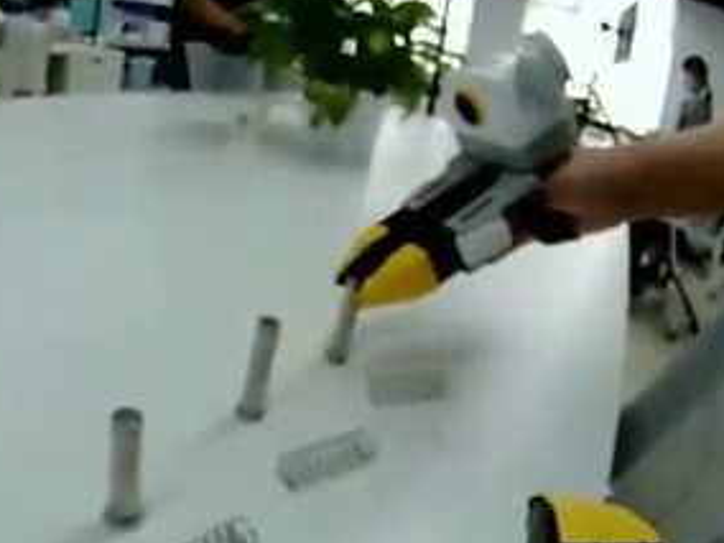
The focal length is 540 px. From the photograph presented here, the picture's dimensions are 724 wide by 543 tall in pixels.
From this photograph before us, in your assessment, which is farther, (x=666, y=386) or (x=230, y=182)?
(x=230, y=182)

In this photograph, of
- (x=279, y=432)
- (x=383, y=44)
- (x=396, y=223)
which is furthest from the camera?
(x=383, y=44)

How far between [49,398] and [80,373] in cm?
2.9

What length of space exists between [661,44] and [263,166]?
4600mm

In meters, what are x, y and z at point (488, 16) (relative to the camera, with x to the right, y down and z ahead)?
(1.341, -2.430, 4.793)

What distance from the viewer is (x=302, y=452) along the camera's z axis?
26.2 cm

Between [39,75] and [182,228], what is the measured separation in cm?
253.2

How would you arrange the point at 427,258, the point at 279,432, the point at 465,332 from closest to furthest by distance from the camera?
the point at 279,432 < the point at 427,258 < the point at 465,332

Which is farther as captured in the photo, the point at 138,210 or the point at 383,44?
the point at 383,44

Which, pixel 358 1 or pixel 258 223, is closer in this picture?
pixel 258 223

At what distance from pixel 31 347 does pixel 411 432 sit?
22.9 centimetres

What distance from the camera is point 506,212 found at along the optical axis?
316 millimetres

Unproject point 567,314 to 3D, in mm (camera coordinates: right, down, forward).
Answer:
(208, 44, 516)

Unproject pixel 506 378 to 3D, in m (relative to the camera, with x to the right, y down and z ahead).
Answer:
(0.107, 0.077, 0.380)

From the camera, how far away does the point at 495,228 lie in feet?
1.03

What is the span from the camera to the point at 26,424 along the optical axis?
0.22 metres

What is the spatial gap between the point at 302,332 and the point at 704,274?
13.528 ft

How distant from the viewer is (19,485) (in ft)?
0.61

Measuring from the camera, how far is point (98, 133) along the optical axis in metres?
0.79

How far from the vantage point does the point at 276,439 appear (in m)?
0.27

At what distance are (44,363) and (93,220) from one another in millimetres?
238

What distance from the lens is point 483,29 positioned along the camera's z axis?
4.85m

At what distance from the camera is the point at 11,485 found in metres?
0.19
